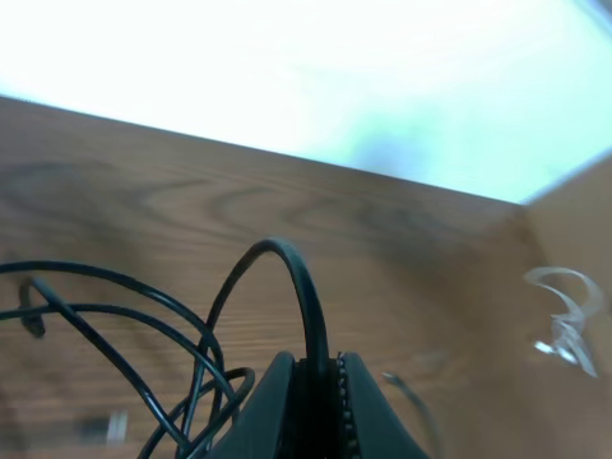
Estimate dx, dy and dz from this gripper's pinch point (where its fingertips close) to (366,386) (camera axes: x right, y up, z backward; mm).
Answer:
(9, 5, 20)

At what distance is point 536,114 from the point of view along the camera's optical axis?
0.65 meters

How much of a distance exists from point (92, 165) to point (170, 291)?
15.4cm

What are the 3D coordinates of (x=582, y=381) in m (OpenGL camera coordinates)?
(0.525, -0.290, -0.762)

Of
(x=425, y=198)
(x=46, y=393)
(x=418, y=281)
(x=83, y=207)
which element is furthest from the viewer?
(x=425, y=198)

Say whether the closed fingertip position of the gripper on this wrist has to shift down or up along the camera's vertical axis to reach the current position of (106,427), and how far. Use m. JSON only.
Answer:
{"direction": "down", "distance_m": 0.123}

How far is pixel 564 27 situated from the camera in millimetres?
497

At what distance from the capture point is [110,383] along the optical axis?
0.34 m

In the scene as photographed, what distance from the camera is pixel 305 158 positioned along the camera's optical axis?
2.044 ft

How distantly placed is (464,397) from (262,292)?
330mm

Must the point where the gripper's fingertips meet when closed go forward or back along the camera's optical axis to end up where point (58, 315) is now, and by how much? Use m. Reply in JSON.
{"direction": "forward", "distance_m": 0.252}

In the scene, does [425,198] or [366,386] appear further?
[425,198]

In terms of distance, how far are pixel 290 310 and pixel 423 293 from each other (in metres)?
0.25

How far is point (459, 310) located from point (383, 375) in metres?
0.22

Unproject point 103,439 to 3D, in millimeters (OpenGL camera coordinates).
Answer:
(-157, -163, -324)

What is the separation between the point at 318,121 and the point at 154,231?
0.26 m

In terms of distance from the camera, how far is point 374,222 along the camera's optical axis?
64.1 centimetres

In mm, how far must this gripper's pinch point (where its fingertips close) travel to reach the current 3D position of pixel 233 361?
339

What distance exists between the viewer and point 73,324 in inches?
13.74

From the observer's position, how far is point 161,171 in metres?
0.47

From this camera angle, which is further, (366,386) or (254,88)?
(254,88)

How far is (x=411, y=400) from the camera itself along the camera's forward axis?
0.51 m

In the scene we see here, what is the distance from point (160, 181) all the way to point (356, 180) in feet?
1.04

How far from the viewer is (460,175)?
784mm

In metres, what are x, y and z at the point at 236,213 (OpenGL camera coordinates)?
(-0.083, 0.019, -0.503)

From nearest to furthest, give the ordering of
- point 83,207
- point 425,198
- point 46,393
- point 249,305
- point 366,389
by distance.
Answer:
point 366,389, point 46,393, point 83,207, point 249,305, point 425,198
